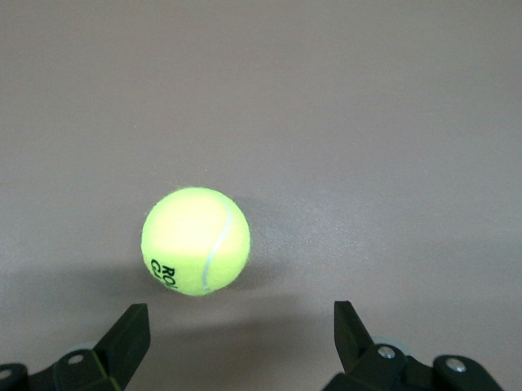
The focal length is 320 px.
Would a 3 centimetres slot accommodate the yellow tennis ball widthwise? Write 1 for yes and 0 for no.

0

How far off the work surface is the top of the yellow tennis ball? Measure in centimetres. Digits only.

5.8

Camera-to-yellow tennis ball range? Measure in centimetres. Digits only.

17.6

